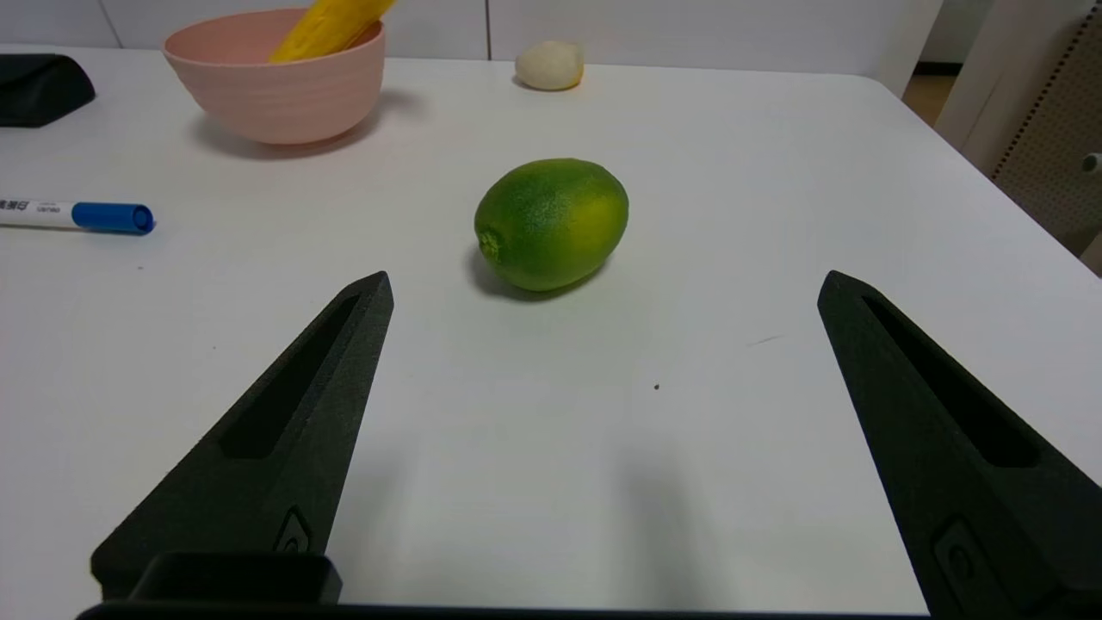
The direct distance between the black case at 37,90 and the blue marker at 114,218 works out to 24.0 cm.
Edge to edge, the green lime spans 8.0 cm.
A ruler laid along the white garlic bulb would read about 6.4 cm.
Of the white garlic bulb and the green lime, the white garlic bulb is less tall.
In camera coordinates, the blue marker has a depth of 32.4 cm.
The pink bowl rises 7.4 cm from the table.
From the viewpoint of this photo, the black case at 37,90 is 45.0 cm away.
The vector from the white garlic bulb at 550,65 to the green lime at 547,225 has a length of 30.8 cm.
